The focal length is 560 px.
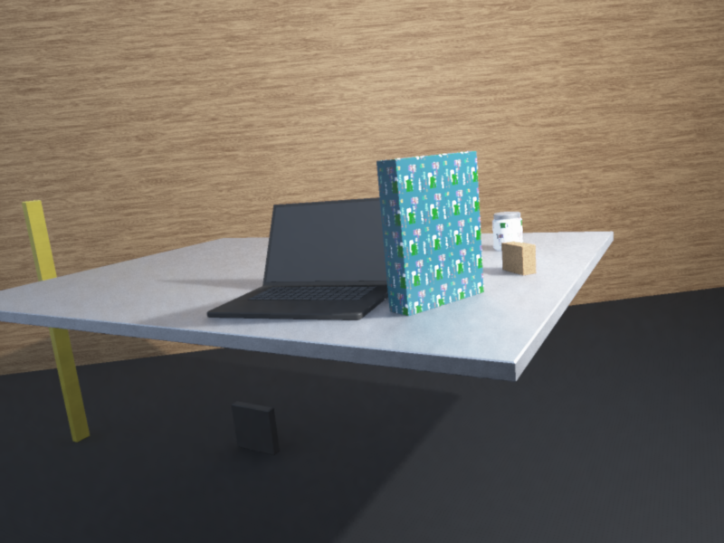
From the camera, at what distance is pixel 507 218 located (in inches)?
60.46

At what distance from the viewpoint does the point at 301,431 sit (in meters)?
2.534

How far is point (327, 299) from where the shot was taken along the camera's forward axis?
1.157 m

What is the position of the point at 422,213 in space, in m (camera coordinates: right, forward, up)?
(0.110, 1.015, 0.107)

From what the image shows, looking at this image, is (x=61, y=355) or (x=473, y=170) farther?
(x=61, y=355)

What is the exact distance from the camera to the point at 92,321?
1232 mm

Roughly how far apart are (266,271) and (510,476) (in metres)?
1.268

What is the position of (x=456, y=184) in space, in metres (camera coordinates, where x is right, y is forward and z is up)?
(0.180, 1.060, 0.167)

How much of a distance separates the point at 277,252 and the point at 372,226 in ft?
0.825

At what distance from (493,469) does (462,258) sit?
129.4cm

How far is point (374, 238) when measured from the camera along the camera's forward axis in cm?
128.2

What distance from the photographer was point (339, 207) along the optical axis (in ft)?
4.390

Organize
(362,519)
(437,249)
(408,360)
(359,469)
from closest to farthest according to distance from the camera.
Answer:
(408,360), (437,249), (362,519), (359,469)

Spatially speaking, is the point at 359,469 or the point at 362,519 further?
the point at 359,469

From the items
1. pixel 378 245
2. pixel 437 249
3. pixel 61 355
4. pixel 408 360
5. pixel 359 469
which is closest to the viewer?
pixel 408 360

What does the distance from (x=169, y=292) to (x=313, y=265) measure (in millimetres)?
408

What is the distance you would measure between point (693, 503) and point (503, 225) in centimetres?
113.1

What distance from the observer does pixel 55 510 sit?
209.5 cm

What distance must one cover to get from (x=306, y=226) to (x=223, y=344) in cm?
42.2

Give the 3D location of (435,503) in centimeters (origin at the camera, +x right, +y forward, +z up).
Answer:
(25.4, 191.7, -80.0)

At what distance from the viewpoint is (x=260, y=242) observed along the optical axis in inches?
88.40

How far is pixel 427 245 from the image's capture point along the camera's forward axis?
3.384 ft
